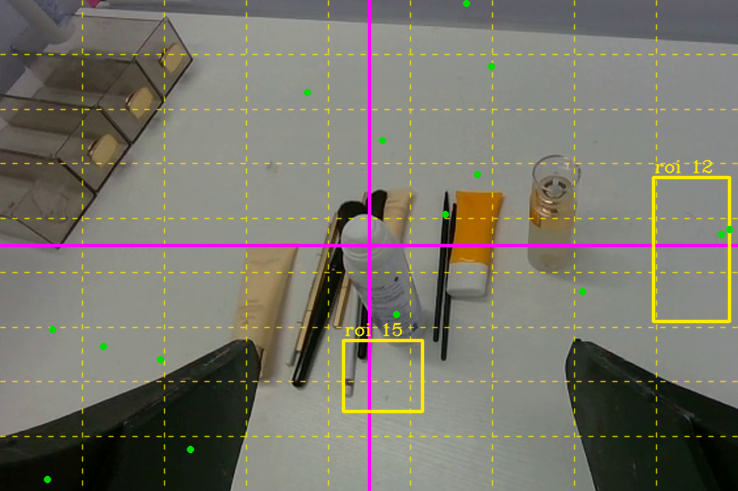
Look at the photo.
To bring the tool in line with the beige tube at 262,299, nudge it left.
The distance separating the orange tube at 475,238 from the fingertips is 33 cm.
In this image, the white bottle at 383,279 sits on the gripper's left.
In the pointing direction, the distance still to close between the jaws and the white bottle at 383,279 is 15 cm.
